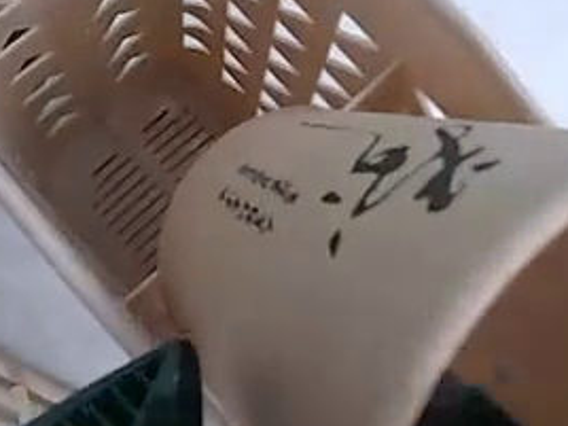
Find the distance between point column 79, row 47 and the camera. [inches] A rough figure will do. Answer in JSON. -> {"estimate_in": 10}
What depth does the camera see point column 196, row 117 at? [inches] A rough figure will do. Answer in JSON. -> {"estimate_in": 12}
Which one is more distant from the lens: point column 83, row 98 or point column 384, row 96? Answer in JSON. -> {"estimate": "point column 83, row 98"}
If I'm looking through this camera, how far away is point column 43, row 187? [inches] A rough figure will do. Answer in JSON. -> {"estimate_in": 12}
Compute the depth of point column 533, row 73 in camera coordinates. [inches] A rough figure will do. Answer in JSON. -> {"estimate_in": 13}
